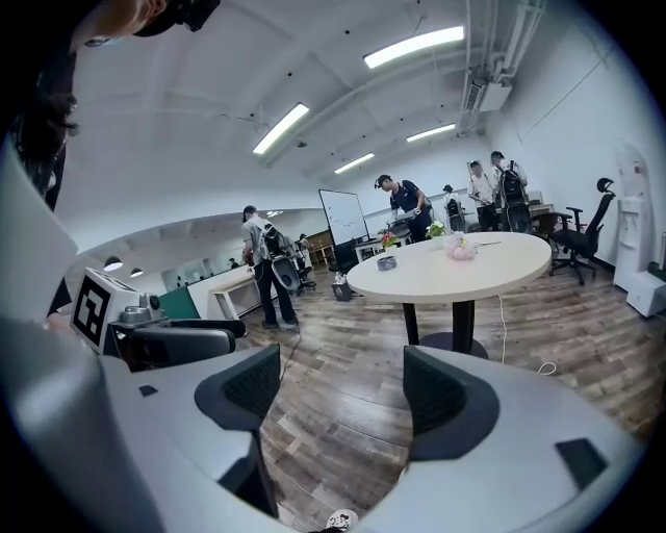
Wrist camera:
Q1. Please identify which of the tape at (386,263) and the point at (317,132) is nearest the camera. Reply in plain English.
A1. The tape at (386,263) is in front.

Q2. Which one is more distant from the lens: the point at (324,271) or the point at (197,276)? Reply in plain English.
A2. Looks like the point at (324,271).

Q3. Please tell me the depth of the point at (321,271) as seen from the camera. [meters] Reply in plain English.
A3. I'd estimate 5.43 meters.

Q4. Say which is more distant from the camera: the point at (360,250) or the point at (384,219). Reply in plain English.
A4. My answer is the point at (384,219).

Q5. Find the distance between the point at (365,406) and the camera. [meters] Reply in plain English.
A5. That's 0.77 meters.

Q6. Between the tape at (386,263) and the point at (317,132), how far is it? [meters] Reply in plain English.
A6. It comes to 4.07 meters.

